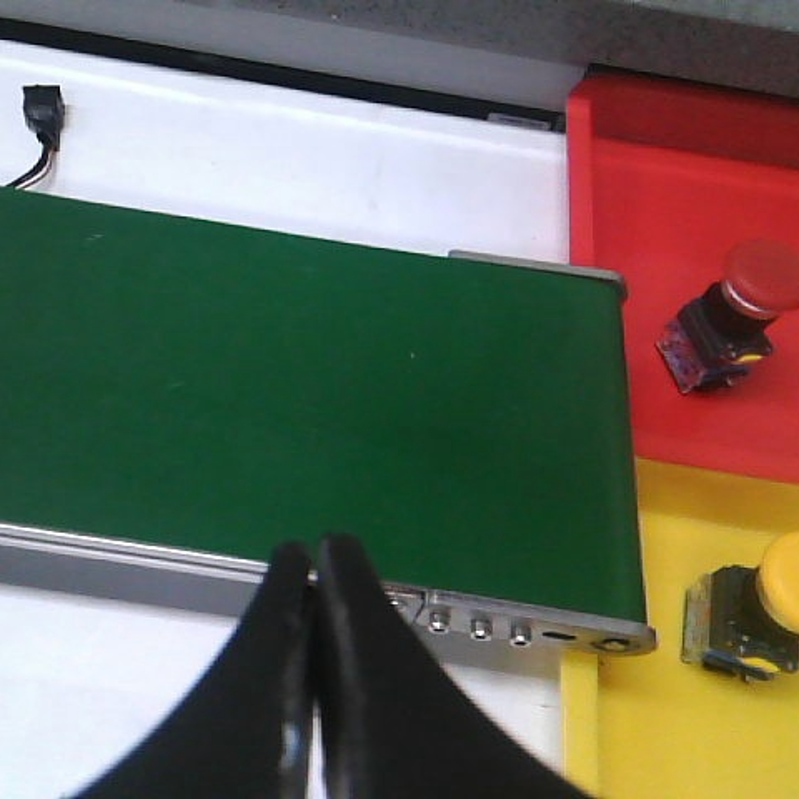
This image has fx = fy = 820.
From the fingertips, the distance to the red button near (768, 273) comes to 0.318 metres.
